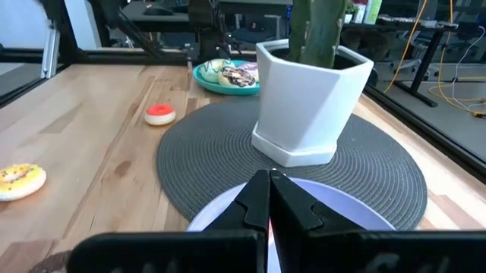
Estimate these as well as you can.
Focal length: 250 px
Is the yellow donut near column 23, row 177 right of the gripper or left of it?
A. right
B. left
B
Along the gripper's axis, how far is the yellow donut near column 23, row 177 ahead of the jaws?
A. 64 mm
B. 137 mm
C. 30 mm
B
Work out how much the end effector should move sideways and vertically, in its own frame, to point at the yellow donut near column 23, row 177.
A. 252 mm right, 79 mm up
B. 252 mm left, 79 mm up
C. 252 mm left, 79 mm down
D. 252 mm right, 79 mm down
C
